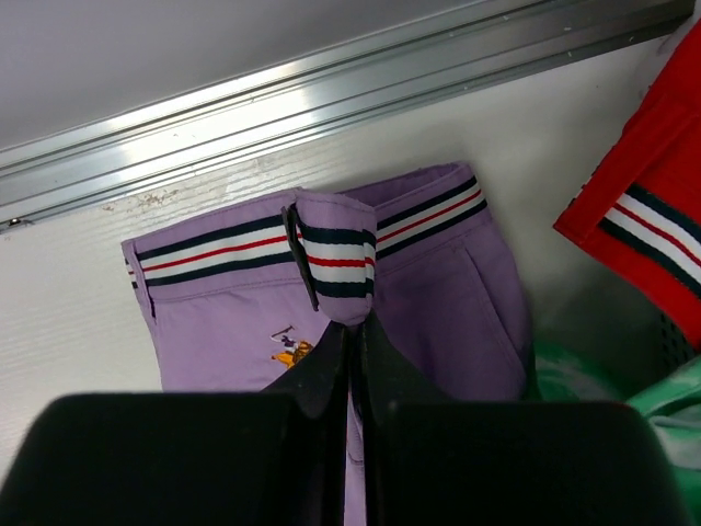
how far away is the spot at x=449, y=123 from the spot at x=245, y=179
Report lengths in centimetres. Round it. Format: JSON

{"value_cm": 13}

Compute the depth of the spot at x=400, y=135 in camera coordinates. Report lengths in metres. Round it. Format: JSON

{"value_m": 0.26}

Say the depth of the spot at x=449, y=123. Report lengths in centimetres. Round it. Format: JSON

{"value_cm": 26}

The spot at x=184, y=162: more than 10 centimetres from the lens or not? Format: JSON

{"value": true}

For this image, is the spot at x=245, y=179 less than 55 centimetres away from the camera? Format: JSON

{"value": true}

